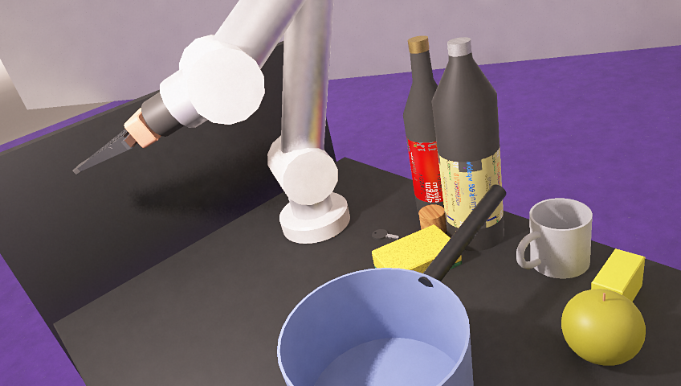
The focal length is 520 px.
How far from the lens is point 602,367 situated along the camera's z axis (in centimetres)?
57.9

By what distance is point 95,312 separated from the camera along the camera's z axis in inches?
33.66

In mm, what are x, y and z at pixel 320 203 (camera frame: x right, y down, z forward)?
(-34, 19, 893)

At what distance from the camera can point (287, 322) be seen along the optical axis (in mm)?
575

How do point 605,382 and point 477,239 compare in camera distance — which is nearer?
point 605,382

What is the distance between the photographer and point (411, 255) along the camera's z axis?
0.762 meters

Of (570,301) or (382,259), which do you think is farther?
(382,259)

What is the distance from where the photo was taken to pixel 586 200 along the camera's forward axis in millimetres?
2001

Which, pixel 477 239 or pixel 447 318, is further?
pixel 477 239

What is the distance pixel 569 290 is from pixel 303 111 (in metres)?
0.461

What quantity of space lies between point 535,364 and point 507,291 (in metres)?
0.126

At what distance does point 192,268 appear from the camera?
90.9 cm

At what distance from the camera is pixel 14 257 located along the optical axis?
2.743ft

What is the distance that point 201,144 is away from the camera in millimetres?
993

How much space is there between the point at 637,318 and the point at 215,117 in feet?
1.741

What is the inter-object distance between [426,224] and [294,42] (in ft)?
1.146

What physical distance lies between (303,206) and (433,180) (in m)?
0.223

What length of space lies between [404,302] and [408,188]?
388mm

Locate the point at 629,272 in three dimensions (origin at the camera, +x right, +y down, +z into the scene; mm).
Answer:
(348, 95, 626)

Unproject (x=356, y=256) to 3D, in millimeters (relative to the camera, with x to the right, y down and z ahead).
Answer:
(27, 103, 842)

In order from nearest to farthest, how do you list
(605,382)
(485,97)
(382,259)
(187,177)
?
(605,382)
(485,97)
(382,259)
(187,177)

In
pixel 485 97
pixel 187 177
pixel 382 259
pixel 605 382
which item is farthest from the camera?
pixel 187 177

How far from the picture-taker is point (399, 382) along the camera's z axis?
611mm
